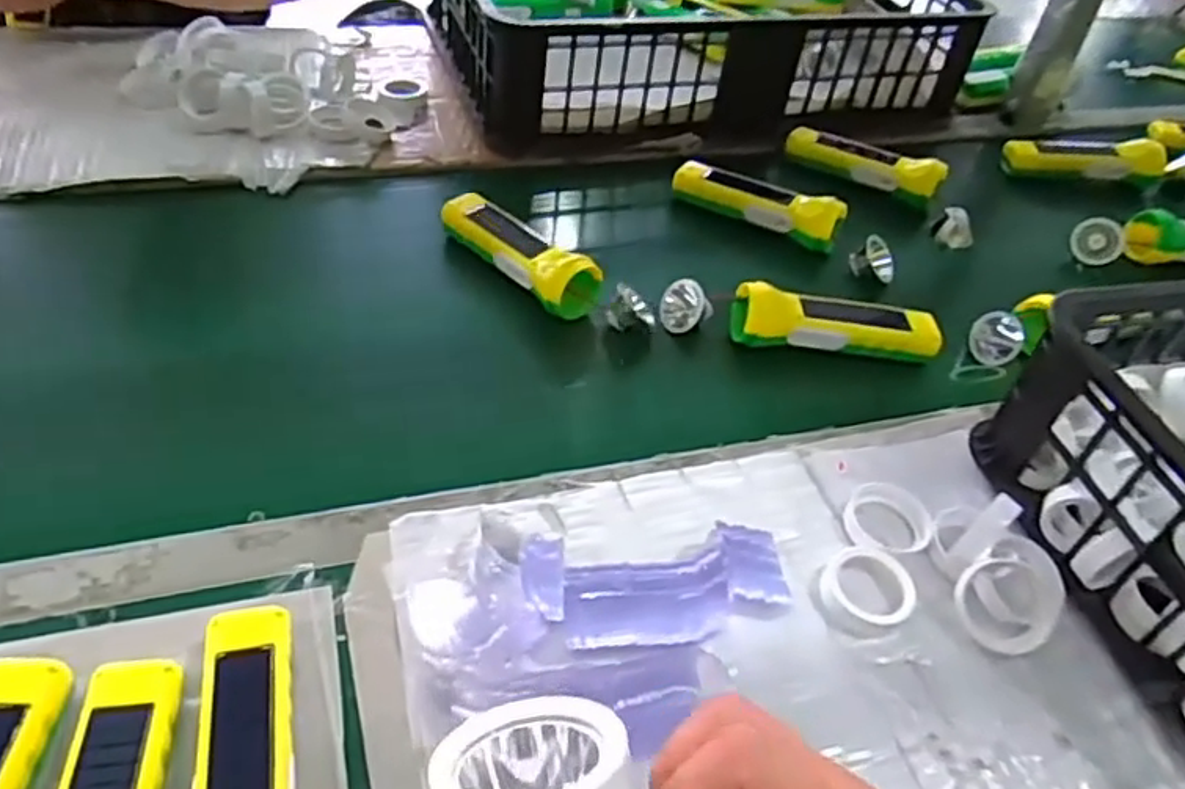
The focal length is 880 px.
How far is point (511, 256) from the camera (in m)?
0.732
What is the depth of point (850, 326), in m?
0.695
